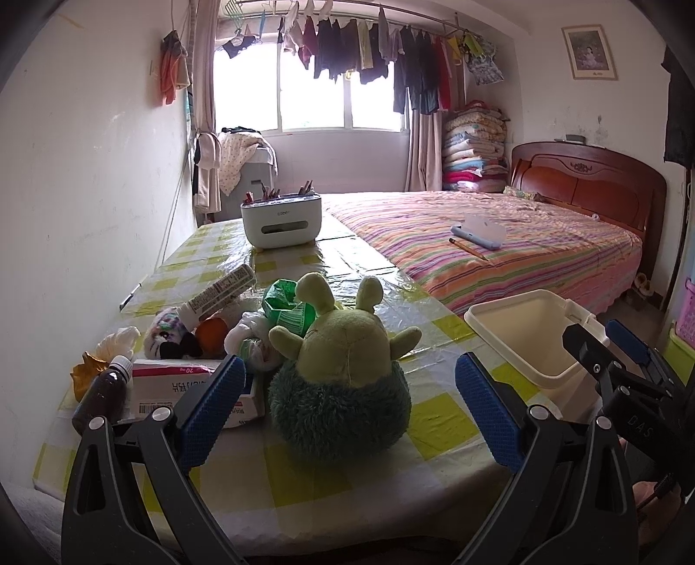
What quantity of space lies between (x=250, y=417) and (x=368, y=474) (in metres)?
0.101

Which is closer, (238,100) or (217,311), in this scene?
(217,311)

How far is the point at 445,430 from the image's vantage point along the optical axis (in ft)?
0.618

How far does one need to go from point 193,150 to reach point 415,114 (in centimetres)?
236.5

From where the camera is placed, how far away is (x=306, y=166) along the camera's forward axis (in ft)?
8.758

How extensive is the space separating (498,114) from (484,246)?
106.78 inches

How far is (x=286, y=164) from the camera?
102.29 inches

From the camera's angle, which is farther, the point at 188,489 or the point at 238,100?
the point at 238,100

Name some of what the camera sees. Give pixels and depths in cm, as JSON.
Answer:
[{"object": "green plush toy", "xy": [341, 374], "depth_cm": 15.4}]

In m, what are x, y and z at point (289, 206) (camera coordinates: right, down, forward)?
(-0.139, -0.184, 0.598)

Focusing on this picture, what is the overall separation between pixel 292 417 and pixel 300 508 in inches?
2.82

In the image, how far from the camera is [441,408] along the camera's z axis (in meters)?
0.210

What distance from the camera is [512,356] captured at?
9.81 inches

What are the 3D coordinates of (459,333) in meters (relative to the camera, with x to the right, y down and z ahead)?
(0.139, 0.060, 0.313)

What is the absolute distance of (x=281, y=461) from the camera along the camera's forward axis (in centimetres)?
16.8

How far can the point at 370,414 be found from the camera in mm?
140

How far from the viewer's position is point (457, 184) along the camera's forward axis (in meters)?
2.652

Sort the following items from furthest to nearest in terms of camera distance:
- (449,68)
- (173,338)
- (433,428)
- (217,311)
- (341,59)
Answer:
(449,68) → (341,59) → (217,311) → (173,338) → (433,428)
